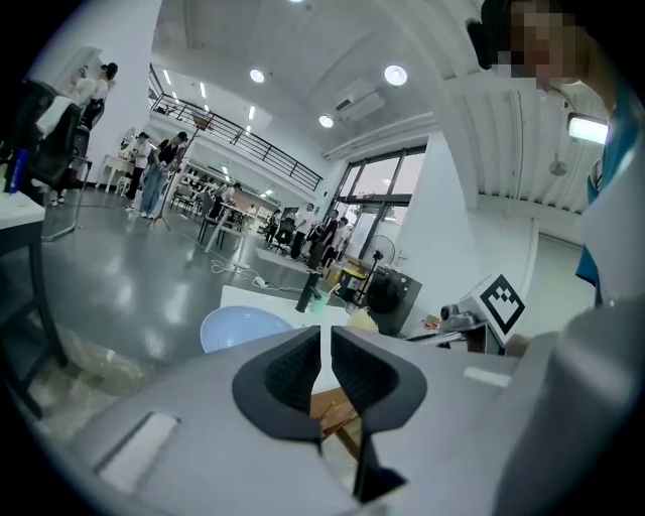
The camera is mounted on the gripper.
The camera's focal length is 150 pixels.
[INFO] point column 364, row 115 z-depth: 348 cm
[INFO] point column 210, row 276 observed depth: 134 cm
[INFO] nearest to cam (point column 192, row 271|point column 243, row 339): Point column 243, row 339
